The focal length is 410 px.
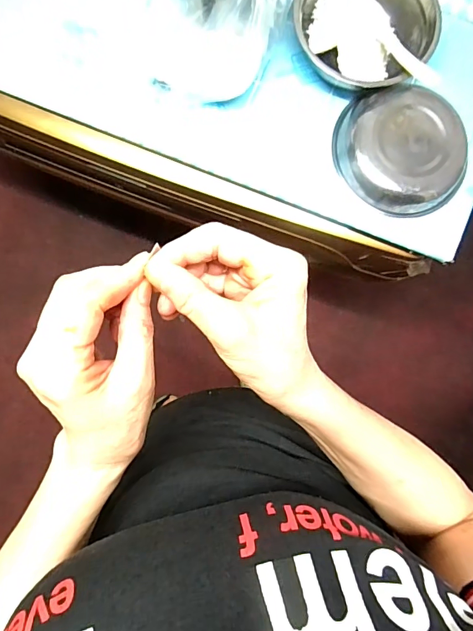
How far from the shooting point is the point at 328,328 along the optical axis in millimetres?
1341

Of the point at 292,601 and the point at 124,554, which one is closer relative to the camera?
the point at 292,601

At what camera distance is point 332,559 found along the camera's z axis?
0.609 ft

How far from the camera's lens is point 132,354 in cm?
22.5

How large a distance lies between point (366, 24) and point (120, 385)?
0.588 m

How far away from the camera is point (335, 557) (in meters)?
0.186

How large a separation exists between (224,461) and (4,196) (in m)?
1.318

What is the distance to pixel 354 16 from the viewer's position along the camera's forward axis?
56.3cm

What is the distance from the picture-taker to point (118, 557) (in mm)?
197

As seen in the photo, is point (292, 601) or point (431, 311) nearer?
point (292, 601)

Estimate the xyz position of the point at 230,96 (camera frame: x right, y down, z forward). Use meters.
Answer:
(-0.008, -0.289, 0.552)

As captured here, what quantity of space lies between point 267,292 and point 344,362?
1181 millimetres

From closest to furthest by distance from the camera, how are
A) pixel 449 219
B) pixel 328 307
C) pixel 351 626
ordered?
pixel 351 626
pixel 449 219
pixel 328 307

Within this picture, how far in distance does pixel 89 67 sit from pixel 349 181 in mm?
382

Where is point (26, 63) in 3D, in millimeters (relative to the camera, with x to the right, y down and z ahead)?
(-285, -340, 554)

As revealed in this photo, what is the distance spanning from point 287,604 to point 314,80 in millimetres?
610

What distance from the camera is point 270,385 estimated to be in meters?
0.234

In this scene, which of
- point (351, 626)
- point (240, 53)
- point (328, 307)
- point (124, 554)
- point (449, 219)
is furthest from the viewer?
point (328, 307)

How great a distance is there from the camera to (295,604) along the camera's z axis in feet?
0.568

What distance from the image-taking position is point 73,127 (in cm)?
59.5

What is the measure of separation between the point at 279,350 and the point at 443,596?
0.460ft

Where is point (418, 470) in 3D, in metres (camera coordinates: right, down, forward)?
(0.129, 0.111, 0.296)

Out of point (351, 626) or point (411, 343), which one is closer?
point (351, 626)
